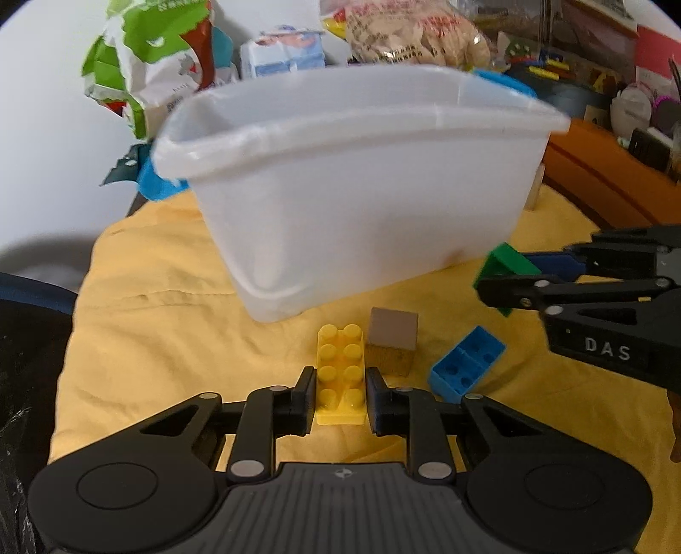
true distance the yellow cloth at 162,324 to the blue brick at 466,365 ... 218 millimeters.
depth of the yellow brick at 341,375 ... 145 millimeters.
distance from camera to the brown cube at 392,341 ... 174 millimeters.
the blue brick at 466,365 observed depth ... 171 millimeters.
